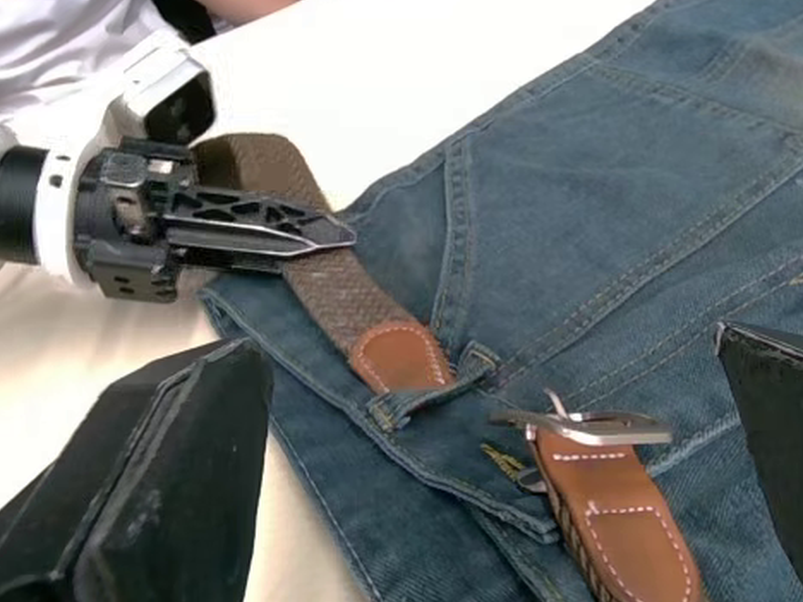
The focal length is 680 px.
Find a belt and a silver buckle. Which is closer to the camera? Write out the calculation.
Belt: at (621, 535), depth ≈ 17.2 cm
Silver buckle: at (584, 427), depth ≈ 19.2 cm
Compare the depths: 17.2 < 19.2
Closer: belt
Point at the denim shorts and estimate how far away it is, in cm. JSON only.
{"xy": [771, 155], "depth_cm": 31.1}
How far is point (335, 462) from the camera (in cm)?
22.3
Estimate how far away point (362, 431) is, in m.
0.23
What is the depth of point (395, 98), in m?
0.44
